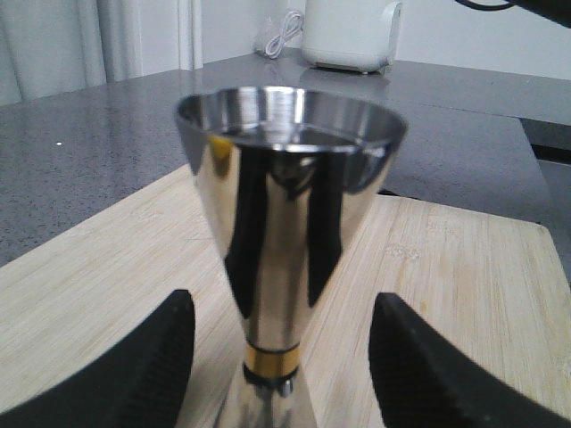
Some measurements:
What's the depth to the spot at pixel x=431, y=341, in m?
0.088 m
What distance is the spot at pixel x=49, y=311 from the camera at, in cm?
20.0 cm
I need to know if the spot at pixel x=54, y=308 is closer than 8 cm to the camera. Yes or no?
no
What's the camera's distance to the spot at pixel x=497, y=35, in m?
1.165 m
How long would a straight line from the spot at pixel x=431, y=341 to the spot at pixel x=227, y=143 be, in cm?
5.6 cm
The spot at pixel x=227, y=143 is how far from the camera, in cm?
7.3 cm
